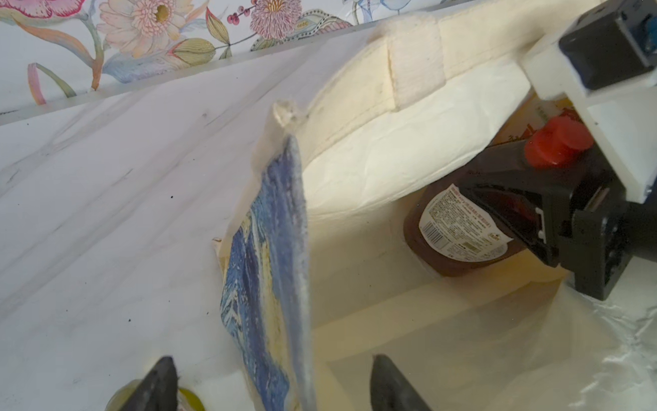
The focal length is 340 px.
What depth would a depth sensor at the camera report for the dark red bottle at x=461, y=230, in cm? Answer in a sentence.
That's 31.3 centimeters.

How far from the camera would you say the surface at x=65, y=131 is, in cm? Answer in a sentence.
It's roughly 37.4 centimeters from the lens.

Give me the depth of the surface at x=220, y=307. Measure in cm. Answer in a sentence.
The camera is 33.2 centimeters from the surface at x=220, y=307.

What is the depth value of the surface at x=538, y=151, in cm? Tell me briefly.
Close to 23.9 centimeters.

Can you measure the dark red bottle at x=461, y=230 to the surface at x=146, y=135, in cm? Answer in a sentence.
They're about 36.8 centimeters apart.

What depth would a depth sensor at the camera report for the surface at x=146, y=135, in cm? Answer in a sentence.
The surface at x=146, y=135 sits about 39.8 centimeters away.

